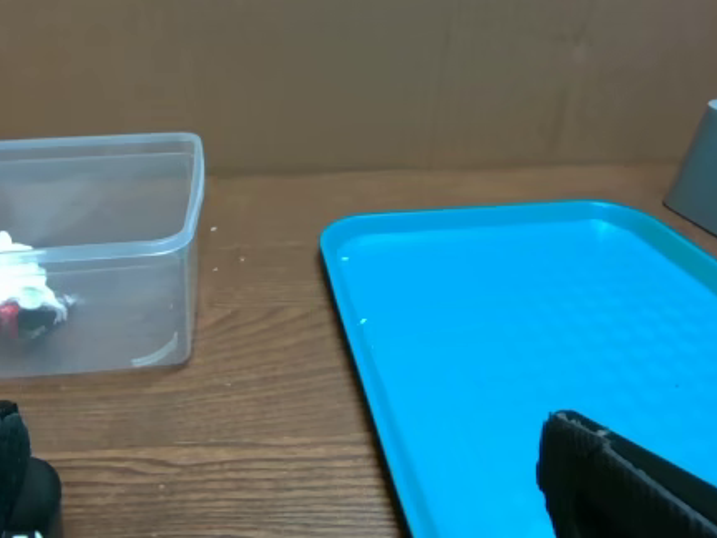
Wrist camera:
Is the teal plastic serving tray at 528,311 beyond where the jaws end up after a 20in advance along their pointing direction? no
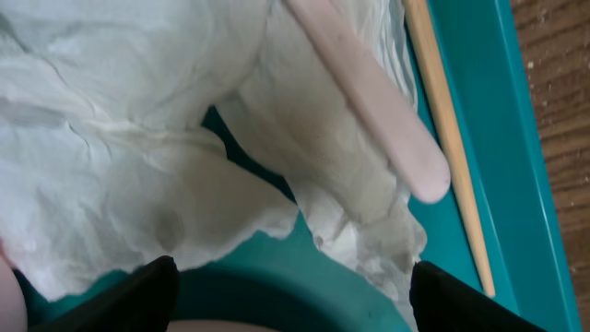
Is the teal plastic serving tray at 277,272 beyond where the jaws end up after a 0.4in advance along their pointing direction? yes
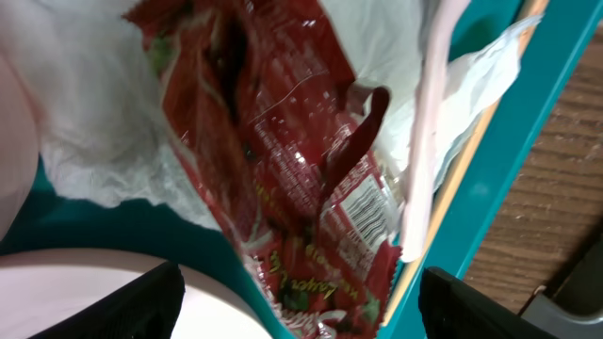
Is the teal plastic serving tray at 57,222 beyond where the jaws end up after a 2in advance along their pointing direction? no
